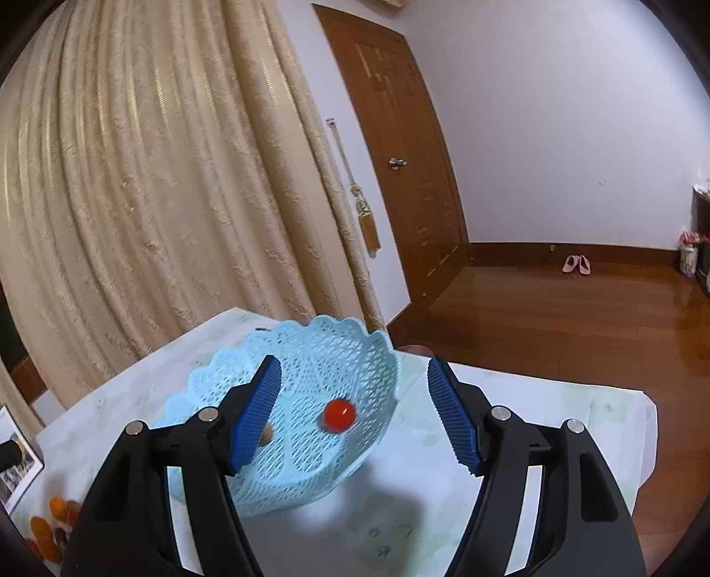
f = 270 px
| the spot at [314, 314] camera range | 97 cm. |
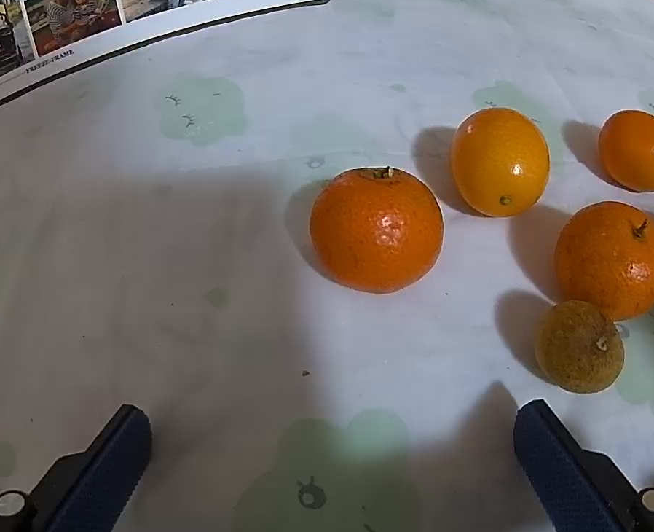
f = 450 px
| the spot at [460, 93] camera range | 21 cm. |
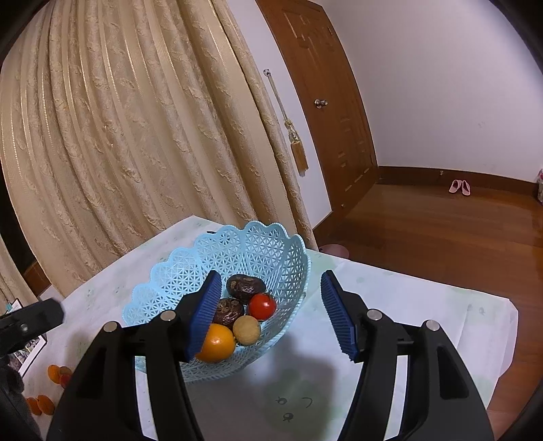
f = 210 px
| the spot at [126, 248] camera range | 60 cm. |
